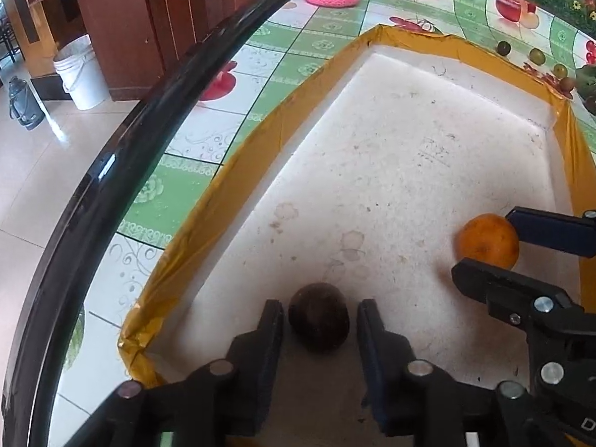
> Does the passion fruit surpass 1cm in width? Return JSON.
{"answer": true}
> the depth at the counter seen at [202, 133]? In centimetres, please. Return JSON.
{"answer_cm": 18.4}
